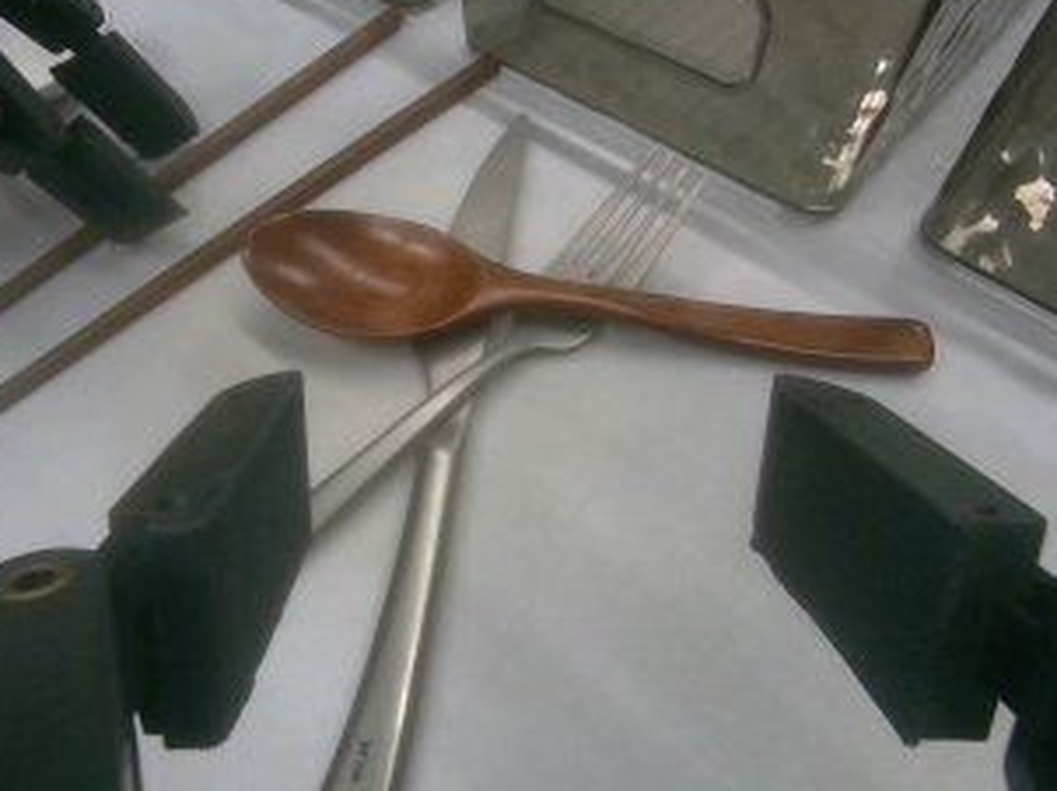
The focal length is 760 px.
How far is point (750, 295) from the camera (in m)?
0.214
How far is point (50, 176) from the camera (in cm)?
20.9
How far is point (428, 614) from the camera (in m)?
0.170
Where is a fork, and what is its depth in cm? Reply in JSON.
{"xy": [610, 253], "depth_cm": 22.6}
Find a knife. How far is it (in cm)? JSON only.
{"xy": [376, 736], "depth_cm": 15.6}
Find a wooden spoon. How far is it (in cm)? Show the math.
Location: (369, 274)
Edge pixels: (248, 258), (934, 356)
Size in the image = √((934 − 248)² + (356 − 258)²) = 693 px
True size ≈ 18.0 cm
Depth = focal length × true size / size in the image = 760 × 18.0 / 693 = 19.7 cm
